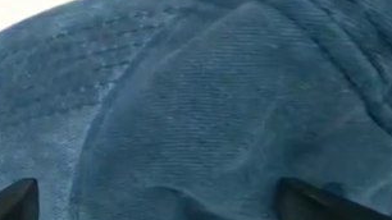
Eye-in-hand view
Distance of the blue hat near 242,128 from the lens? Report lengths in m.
0.109

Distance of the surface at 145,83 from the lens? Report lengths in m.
0.110

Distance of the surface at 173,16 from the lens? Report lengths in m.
0.111

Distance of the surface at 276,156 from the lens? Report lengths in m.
0.113

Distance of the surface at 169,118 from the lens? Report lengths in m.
0.109

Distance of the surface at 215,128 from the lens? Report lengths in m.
0.109

